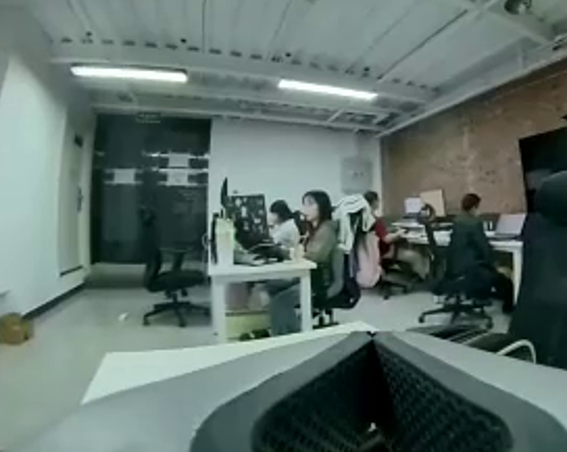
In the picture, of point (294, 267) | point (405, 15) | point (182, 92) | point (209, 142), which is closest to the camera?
point (294, 267)

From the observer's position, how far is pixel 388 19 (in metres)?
2.396

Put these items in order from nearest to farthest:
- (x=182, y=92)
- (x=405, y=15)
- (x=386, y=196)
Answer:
(x=405, y=15) → (x=182, y=92) → (x=386, y=196)

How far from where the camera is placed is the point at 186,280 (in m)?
3.180

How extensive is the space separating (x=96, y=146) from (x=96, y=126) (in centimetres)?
29.6

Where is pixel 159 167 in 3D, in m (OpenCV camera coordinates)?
(-1.768, -0.782, 4.463)

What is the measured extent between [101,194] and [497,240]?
4.997 meters

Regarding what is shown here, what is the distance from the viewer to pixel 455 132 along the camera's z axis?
3548 mm

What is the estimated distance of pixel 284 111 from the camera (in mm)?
4625

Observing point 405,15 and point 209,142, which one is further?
point 209,142

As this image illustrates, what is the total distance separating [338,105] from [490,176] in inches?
94.26

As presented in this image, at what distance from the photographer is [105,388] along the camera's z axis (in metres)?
0.508

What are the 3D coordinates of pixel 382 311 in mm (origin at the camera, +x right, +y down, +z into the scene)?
(997, 918, 3172)

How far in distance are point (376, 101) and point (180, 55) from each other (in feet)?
9.219

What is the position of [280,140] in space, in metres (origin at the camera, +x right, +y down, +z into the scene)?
(-0.074, -1.282, 4.710)

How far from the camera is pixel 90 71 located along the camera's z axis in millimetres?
2777

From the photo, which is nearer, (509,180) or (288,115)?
(509,180)

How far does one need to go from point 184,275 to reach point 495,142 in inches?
142.28

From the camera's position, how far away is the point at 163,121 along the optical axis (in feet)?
14.588

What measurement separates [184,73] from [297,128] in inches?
85.71

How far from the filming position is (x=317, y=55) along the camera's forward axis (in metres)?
3.212

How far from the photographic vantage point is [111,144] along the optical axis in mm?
4355

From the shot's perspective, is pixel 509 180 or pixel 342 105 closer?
pixel 509 180
